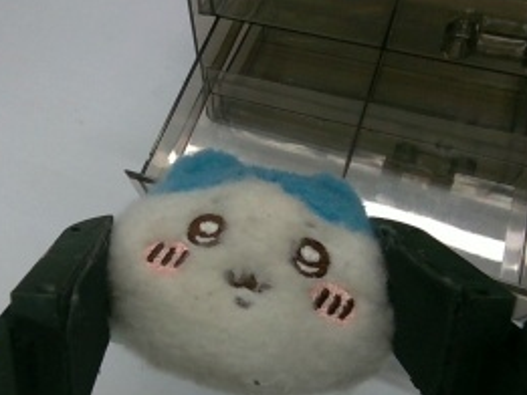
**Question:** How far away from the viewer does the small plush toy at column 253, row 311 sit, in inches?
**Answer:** 2.7 in

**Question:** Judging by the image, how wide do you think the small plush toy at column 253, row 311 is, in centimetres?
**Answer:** 5.0 cm

